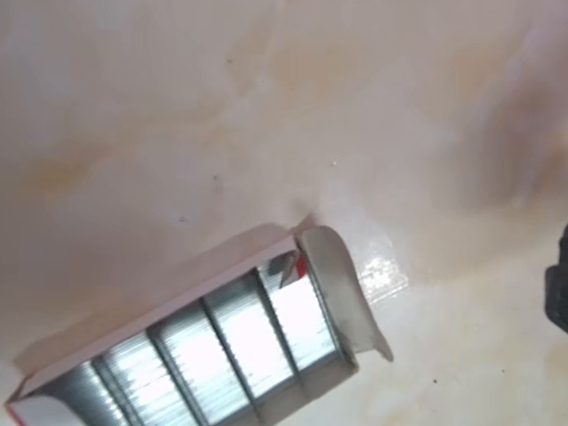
Please tell me the depth of pixel column 490, row 110 as seen from the camera.
A. 0.067 meters
B. 0.144 meters
Answer: B.
So is pixel column 113, row 139 further from the camera than 0.08 meters, would you say?
A. Yes
B. No
Answer: A.
Depth estimate for pixel column 358, row 384, please.
A. 0.154 meters
B. 0.041 meters
C. 0.080 meters
D. 0.298 meters
Answer: A.
